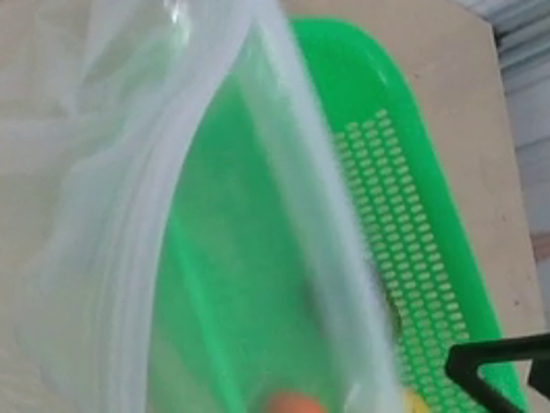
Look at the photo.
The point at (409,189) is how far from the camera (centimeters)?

roughly 61.0 cm

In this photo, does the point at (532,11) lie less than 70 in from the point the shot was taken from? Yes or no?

yes

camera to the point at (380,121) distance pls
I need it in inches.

roughly 24.1 in

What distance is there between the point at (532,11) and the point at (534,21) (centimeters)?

roughly 1.3 cm

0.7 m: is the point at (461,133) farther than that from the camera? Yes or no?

yes

